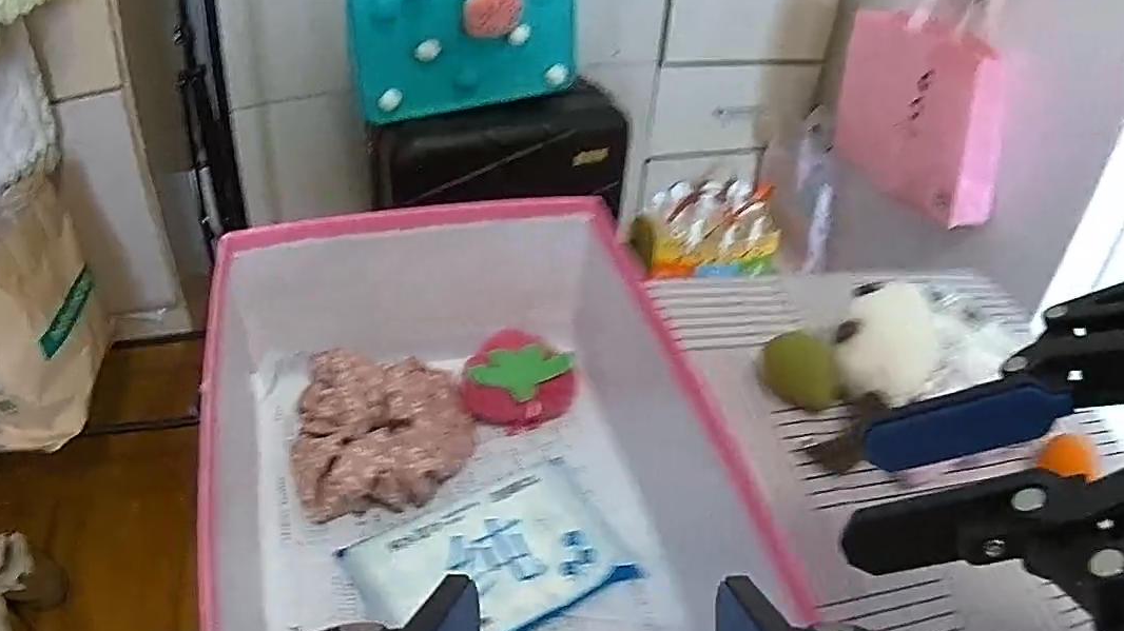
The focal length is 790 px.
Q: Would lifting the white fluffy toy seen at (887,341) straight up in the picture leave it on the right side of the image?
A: yes
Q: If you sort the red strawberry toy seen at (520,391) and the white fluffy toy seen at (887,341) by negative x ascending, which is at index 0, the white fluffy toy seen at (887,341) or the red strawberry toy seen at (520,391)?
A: the white fluffy toy
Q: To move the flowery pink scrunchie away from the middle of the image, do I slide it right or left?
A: left
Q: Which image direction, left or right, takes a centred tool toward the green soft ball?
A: right
